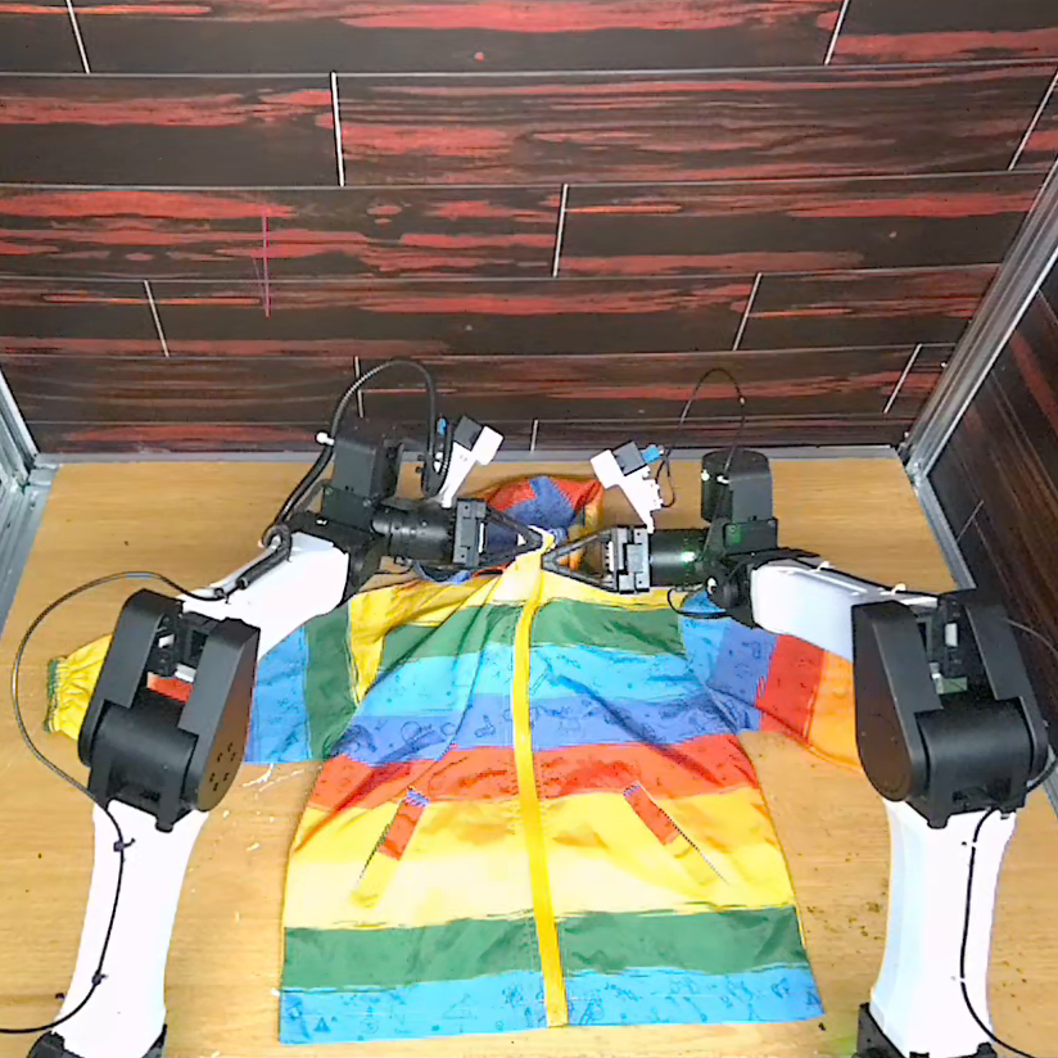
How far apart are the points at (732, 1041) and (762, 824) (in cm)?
19.8
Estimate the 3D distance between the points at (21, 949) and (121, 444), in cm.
63.3
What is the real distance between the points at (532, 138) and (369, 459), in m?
0.364
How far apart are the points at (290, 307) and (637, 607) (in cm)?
51.2
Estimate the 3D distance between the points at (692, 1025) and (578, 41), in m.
0.865
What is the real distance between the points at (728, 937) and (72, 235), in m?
0.955
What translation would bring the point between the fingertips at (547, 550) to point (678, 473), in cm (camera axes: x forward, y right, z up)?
-1.2, 12.4, 7.4
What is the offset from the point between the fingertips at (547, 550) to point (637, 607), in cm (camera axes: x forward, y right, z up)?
10.3, 11.1, -6.3
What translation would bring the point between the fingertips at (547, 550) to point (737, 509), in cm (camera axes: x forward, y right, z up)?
-7.2, 16.1, 3.7
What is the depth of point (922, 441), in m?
1.219
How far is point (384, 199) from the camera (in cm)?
96.0
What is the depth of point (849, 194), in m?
0.983
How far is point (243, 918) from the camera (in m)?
0.863
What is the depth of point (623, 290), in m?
1.050
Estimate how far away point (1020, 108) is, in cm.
90.5
